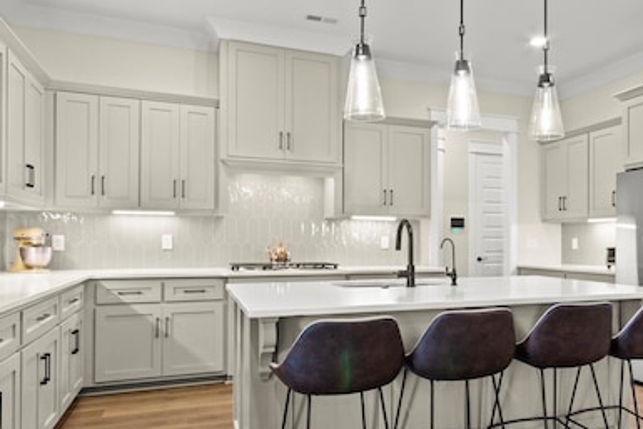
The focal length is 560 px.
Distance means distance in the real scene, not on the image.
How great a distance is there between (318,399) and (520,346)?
0.94 meters

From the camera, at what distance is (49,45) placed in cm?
475

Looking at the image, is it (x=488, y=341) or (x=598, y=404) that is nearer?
(x=488, y=341)

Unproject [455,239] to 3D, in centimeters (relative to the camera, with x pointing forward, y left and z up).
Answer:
(588, -146, -27)

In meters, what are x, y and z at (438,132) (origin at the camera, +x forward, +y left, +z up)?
(5.70, -1.23, 0.86)

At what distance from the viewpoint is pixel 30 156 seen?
4.12 meters

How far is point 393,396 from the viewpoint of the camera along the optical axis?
259 centimetres

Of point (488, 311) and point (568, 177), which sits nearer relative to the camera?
point (488, 311)

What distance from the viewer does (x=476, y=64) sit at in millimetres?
5420

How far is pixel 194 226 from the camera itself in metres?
5.05

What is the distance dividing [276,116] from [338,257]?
57.9 inches

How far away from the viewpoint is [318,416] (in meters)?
2.49

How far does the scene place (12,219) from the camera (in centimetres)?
467

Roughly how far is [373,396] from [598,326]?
1.07m

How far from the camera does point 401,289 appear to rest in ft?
9.38

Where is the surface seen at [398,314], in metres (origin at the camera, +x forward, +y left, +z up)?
(2.57, -0.36, -0.47)

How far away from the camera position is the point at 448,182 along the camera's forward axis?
19.5 ft

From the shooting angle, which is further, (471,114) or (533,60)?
(533,60)

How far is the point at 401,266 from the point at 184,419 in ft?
8.39

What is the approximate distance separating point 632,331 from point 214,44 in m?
4.01

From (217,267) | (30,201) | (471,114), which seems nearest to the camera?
(471,114)

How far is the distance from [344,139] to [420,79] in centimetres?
121

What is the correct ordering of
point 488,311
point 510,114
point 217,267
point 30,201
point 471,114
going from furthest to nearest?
point 510,114
point 217,267
point 30,201
point 471,114
point 488,311
